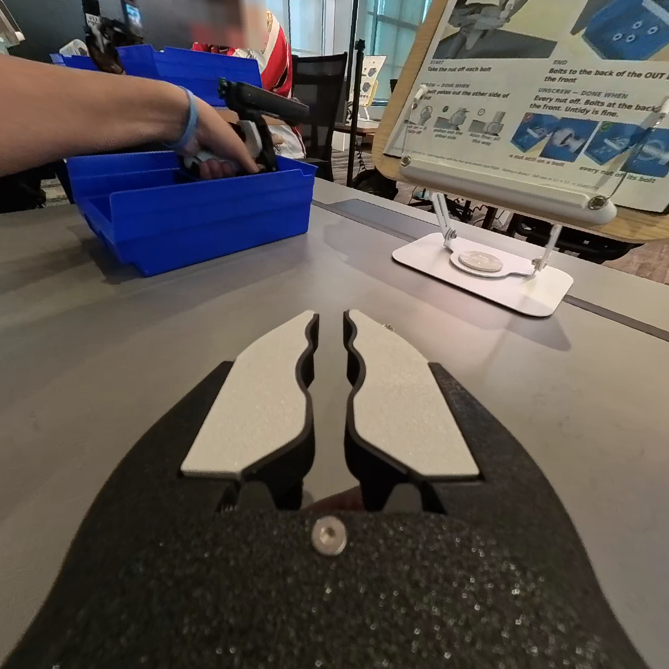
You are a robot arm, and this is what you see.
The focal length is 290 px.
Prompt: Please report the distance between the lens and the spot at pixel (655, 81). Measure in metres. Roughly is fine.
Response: 0.24 m.

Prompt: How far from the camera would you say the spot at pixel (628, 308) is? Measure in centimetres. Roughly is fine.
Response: 37 cm.

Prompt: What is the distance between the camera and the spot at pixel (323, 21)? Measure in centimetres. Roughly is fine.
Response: 487 cm.

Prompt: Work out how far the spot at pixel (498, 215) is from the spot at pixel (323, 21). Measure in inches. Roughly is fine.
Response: 201 in.

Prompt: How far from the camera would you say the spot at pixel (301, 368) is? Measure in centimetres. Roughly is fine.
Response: 9 cm.

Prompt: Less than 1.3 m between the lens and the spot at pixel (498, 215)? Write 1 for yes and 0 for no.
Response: 0

